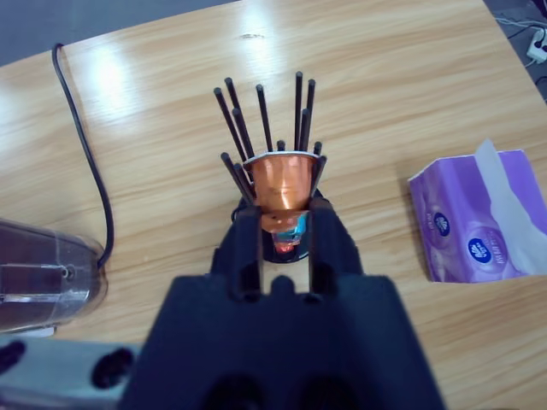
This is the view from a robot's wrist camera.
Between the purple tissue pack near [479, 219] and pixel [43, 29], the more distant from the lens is pixel [43, 29].
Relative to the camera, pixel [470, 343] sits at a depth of 26.9 centimetres.
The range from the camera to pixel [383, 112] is 33.7 centimetres.
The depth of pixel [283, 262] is 28.6 centimetres.
